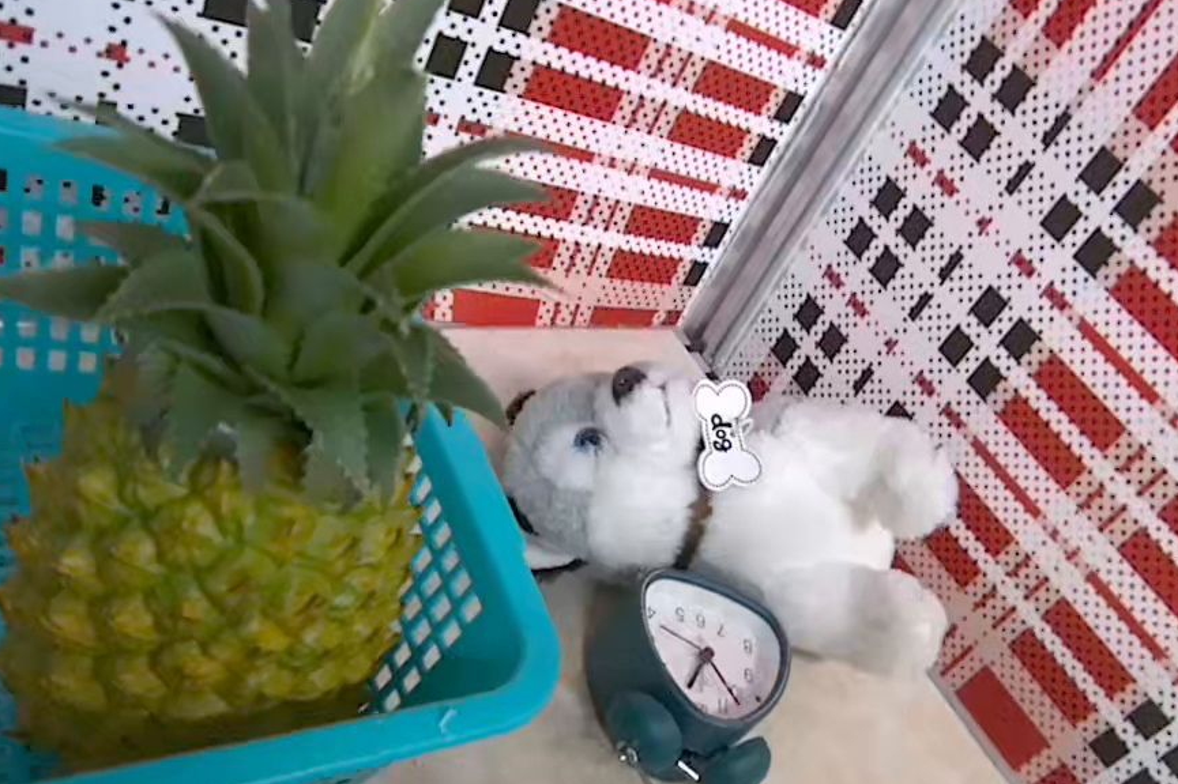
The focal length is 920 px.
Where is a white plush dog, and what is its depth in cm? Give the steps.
Pixel: (606, 451)
Edge pixels: (509, 432), (893, 546)
Apparent size = √((893 − 509)² + (546 − 432)²) = 401 px
True size ≈ 20.7 cm
Distance from the camera = focal length × true size ÷ apparent size = 920 × 20.7 ÷ 401 = 47.5 cm
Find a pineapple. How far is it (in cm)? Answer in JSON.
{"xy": [215, 535], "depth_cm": 23.5}
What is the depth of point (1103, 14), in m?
0.558
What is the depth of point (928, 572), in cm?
69.6
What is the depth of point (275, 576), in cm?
24.5
